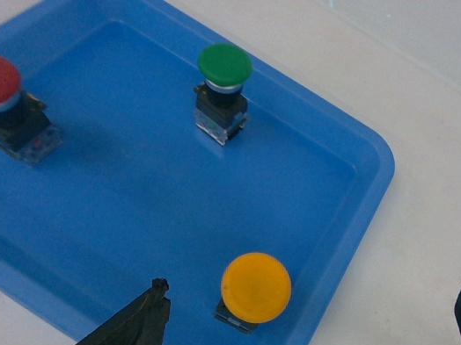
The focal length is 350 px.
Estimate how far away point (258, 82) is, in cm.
31.3
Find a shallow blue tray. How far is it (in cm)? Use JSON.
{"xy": [140, 199], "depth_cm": 26.7}
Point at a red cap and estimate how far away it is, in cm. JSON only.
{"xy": [5, 78], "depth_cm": 20.3}
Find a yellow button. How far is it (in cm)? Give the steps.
Position in the image: (255, 281)
Edges: (256, 253), (256, 322)
Size in pixels = 322 - 253 = 69 px
Real size ≈ 3.7 cm
Distance from the camera = focal length · real size / size in pixels = 350 · 3.7 / 69 = 18.8 cm
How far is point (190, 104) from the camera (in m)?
0.310
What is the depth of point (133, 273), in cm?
24.4
